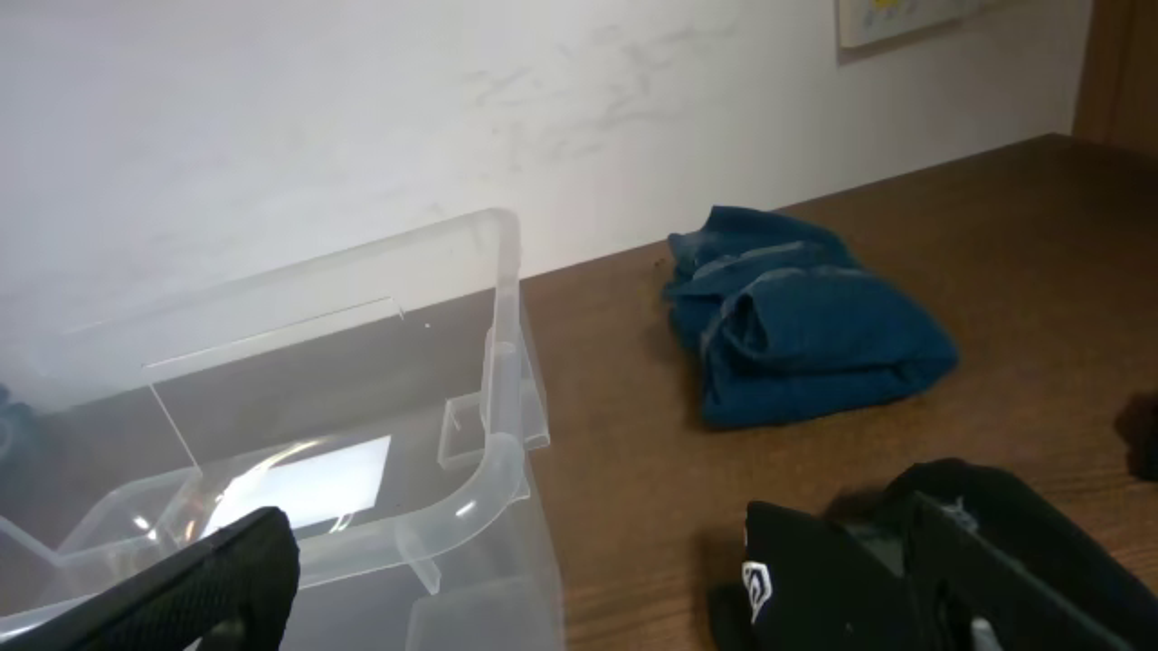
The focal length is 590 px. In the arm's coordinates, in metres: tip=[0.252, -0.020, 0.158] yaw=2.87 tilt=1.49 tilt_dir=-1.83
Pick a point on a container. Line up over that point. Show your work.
Container: at (319, 389)
Going straight down, the gripper lands: below the picture
Error right in the picture ≈ -0.238 m
Error up in the picture ≈ 0.304 m
Picture right, in the arm's axes = (cos(yaw), sin(yaw)) = (cos(2.87), sin(2.87)) = (-0.963, 0.268)
Picture up, in the arm's axes = (-sin(yaw), cos(yaw)) = (-0.268, -0.963)
Move = error right · picture right + error up · picture up = -0.238 · (-0.963, 0.268) + 0.304 · (-0.268, -0.963) = (0.148, -0.357) m
New position = tip + move = (0.252, -0.020) + (0.148, -0.357) = (0.400, -0.377) m
Length of the move = √(0.148² + (-0.357)²) = 0.386 m
Lined up before the move (within 0.02 m)? 0.386 ≥ 0.02, so no
